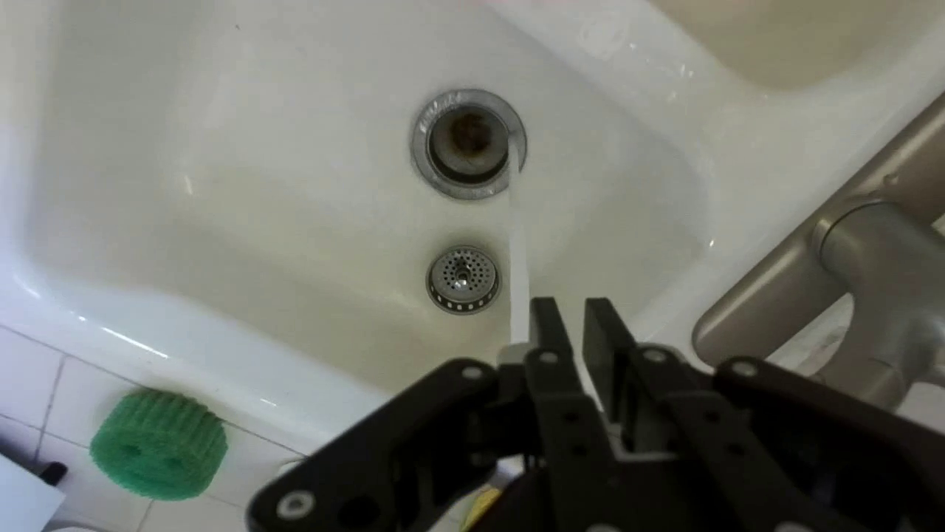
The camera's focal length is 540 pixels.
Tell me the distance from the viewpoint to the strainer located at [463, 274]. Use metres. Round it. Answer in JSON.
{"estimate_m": 0.61}
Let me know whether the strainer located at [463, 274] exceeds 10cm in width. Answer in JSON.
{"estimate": false}
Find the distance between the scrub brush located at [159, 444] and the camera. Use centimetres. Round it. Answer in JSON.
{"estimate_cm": 44}
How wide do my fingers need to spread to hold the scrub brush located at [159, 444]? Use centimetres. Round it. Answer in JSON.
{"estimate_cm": 10}
